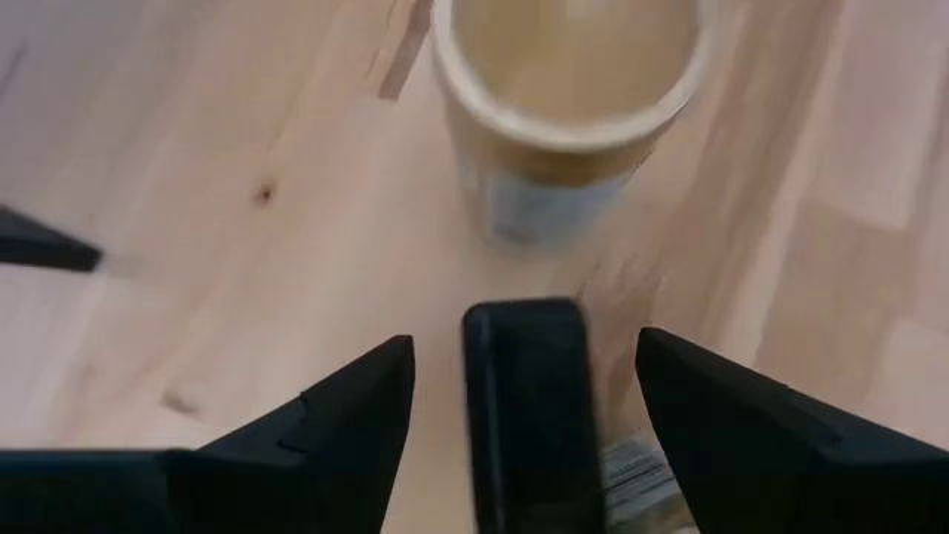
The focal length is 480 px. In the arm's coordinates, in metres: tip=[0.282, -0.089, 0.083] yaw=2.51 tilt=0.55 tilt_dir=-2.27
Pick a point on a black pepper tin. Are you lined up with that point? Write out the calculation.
Black pepper tin: at (527, 408)
Going straight down, the gripper lands at: (519, 355)
Offset right in the picture ~ 0.002 m
Offset up in the picture ~ -0.012 m
Picture right, in the arm's axes = (cos(yaw), sin(yaw)) = (cos(2.51), sin(2.51)) = (-0.807, 0.590)
Picture up, in the arm's axes = (-sin(yaw), cos(yaw)) = (-0.590, -0.807)
Move = offset right * picture right + offset up * picture up = 0.002 * (-0.807, 0.590) + (-0.012) * (-0.590, -0.807) = (0.005, 0.011) m
Goal = tip + move = (0.282, -0.089) + (0.005, 0.011) = (0.287, -0.078) m
Length of the move = sqrt(0.005**2 + 0.011**2) = 0.012 m
Lined up (within 0.02 m)? 0.012 < 0.02, so yes
